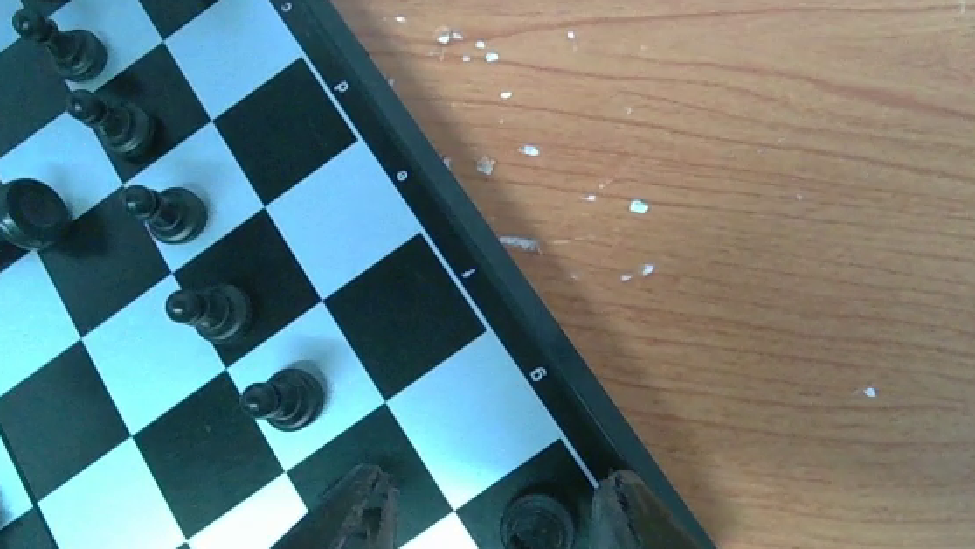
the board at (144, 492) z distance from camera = 178 mm
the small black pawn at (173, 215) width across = 14 mm
